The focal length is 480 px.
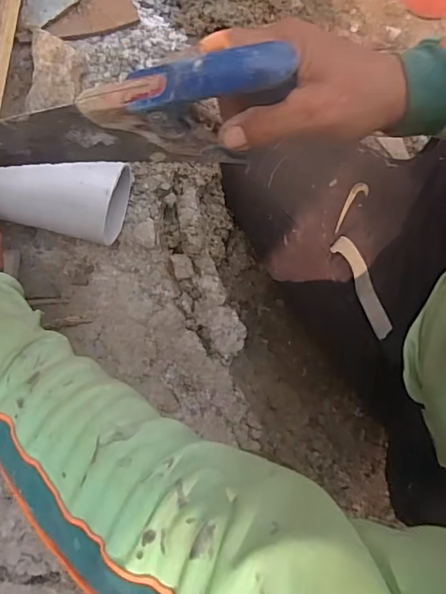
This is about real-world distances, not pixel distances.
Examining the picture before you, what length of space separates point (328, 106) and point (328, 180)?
0.872ft

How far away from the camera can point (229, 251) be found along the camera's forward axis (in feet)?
2.211

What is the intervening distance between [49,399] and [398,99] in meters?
0.285

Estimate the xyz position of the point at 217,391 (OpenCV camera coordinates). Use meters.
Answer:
(-0.009, 0.103, 0.571)

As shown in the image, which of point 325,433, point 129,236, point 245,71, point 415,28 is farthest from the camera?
point 415,28

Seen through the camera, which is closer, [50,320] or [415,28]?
[50,320]

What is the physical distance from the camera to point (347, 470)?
70.9 centimetres

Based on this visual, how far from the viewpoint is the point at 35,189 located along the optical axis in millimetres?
443

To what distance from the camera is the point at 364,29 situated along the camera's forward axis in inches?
32.14

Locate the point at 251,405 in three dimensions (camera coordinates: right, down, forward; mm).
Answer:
(30, 121, 591)

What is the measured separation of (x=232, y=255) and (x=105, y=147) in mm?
320

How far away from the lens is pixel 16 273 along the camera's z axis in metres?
0.544

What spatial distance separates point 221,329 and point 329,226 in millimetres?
167

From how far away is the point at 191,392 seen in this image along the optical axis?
22.21 inches

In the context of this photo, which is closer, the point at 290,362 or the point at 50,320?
the point at 50,320

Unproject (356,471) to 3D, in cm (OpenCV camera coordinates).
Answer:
(17.7, 23.2, 72.8)

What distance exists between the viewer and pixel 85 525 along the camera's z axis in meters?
0.255

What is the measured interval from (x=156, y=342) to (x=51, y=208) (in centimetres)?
19.4

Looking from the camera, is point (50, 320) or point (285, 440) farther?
point (285, 440)

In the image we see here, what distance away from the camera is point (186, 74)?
0.912ft

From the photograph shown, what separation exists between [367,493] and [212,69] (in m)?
0.617

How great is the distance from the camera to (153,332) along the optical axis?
554mm

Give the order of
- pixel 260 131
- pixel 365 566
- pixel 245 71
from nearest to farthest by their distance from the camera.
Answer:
pixel 365 566, pixel 245 71, pixel 260 131
